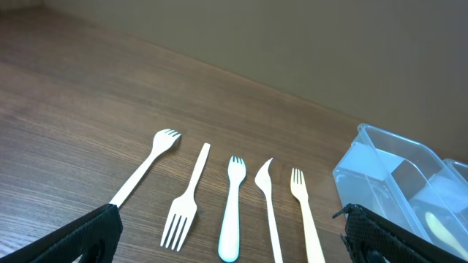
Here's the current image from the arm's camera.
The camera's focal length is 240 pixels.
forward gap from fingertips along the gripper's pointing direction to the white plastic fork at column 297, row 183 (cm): 21.8
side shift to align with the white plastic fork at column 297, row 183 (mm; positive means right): 96
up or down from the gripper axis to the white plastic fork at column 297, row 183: down
